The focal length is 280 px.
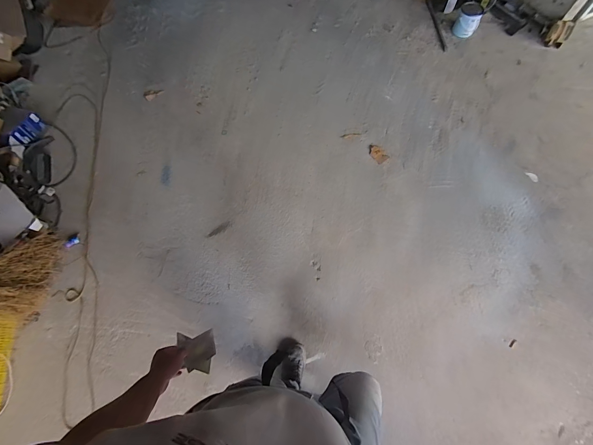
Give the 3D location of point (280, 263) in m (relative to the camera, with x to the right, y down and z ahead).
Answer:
(-0.093, 0.239, 1.645)

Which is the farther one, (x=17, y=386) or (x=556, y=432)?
(x=17, y=386)

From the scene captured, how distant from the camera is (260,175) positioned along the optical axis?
187.8cm

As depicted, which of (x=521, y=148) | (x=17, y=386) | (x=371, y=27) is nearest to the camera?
(x=17, y=386)

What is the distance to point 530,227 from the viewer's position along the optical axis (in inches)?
65.63

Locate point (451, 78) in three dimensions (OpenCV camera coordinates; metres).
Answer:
(1.170, -1.081, 2.136)

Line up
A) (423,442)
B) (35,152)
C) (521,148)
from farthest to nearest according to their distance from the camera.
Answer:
1. (35,152)
2. (521,148)
3. (423,442)

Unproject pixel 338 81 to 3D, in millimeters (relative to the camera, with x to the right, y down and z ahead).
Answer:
(319, -1062, 2134)

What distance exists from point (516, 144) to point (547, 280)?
890mm

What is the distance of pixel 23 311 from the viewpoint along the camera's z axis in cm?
151.3

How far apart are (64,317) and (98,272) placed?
0.996 ft

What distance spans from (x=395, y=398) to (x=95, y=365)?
1548 millimetres

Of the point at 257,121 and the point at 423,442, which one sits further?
the point at 257,121

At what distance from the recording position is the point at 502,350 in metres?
1.43

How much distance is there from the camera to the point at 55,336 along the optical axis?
159.1 cm

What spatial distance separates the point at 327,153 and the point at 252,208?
0.63 metres

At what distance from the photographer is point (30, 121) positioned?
206.4 centimetres

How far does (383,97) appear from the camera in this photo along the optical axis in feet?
6.80

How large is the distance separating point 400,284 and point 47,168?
2.48m

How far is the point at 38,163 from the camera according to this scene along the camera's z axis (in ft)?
6.61

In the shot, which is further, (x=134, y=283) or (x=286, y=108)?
(x=286, y=108)

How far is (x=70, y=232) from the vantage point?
177.5 cm

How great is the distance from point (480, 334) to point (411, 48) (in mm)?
2095
